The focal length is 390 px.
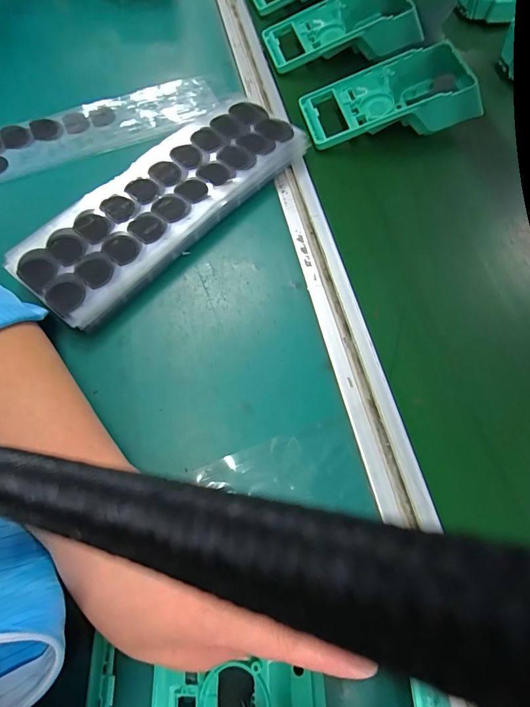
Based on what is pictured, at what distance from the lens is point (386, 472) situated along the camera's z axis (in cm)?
27.0

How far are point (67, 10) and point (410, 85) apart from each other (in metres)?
0.48

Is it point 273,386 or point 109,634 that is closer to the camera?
point 109,634

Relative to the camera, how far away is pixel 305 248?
35.6 cm

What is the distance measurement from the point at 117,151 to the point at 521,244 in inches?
22.18

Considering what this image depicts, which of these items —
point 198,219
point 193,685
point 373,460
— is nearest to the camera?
point 193,685

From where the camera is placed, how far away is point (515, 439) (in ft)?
2.09

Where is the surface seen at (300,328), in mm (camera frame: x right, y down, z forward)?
(29, -20, 315)

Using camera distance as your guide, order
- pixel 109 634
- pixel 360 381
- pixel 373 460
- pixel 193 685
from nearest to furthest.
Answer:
pixel 109 634, pixel 193 685, pixel 373 460, pixel 360 381

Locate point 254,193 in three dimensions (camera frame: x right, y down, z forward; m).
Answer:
(-0.010, -0.156, 0.377)

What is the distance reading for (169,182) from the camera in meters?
0.35

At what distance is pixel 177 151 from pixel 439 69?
1.037 ft

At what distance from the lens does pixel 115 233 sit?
1.063 feet

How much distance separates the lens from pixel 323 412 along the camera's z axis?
28.5cm

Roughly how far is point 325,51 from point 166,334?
0.40 meters

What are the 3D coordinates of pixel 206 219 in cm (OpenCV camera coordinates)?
(-5.1, -11.7, 33.8)

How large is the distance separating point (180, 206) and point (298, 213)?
0.369 feet

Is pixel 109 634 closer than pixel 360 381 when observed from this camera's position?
Yes

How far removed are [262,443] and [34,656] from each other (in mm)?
159

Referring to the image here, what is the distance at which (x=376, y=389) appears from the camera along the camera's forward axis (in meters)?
0.30

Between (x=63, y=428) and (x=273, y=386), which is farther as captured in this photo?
(x=273, y=386)

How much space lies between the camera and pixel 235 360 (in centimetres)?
30.4

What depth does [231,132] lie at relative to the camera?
38.1 centimetres
